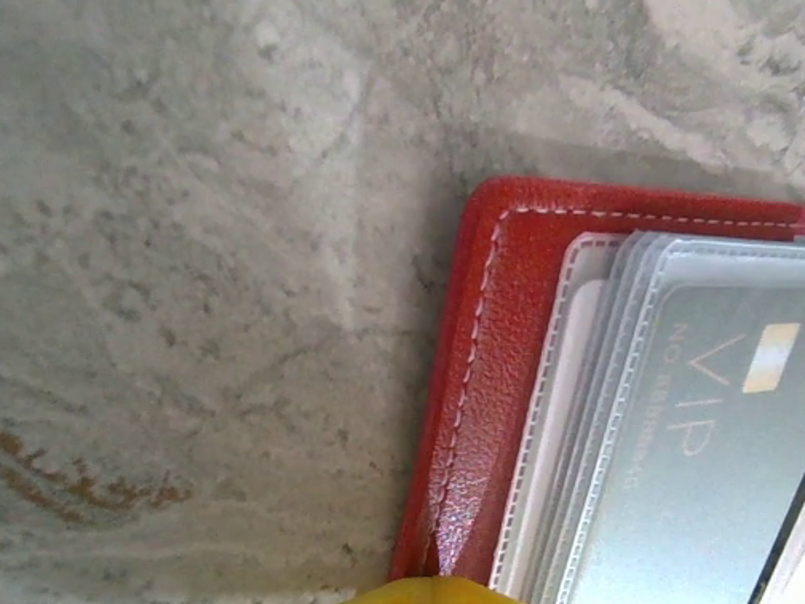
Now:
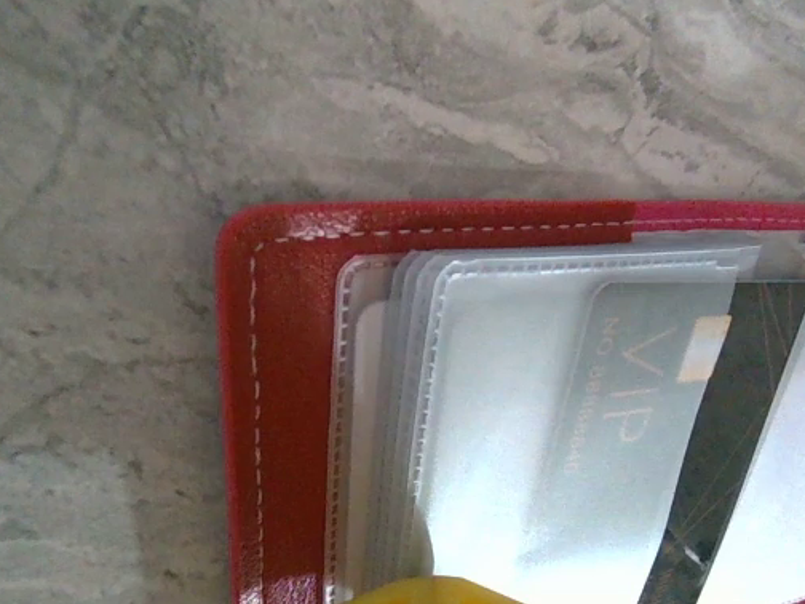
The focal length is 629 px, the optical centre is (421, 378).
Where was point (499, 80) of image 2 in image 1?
[700, 93]
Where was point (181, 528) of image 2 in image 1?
[366, 501]
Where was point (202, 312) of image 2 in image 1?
[429, 286]
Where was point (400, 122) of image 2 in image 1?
[618, 123]
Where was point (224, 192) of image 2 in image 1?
[470, 173]
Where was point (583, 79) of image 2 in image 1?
[764, 99]
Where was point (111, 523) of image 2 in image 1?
[309, 490]
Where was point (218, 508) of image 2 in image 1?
[400, 484]
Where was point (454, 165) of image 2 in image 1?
[652, 168]
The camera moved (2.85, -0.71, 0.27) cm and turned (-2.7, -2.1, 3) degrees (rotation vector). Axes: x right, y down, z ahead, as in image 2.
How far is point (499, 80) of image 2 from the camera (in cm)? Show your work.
In image 1: (700, 93)
Lens distortion: small
Corrected for the turn = (700, 93) rotated by (2.7, 2.1, -3) degrees = (718, 36)
Disparity in x = 718 - 499 = 219 px
Pixels from centre = 718 - 421 = 297 px
Depth = (focal length * move right - pixels from centre * move ahead) / disparity = (629 * 2.85 - 297 * 0.27) / 219 = (1792.65 - 80.19) / 219 = 1712.46 / 219 = 7.8 cm
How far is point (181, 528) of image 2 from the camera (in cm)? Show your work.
In image 1: (366, 501)
Lens distortion: small
Corrected for the turn = (366, 501) rotated by (2.7, 2.1, -3) degrees = (395, 472)
Disparity in x = 395 - 181 = 214 px
Pixels from centre = 395 - 421 = -26 px
Depth = (focal length * move right - pixels from centre * move ahead) / disparity = (629 * 2.85 - (-26) * 0.27) / 214 = (1792.65 - (-7.02)) / 214 = 1799.67 / 214 = 8.4 cm
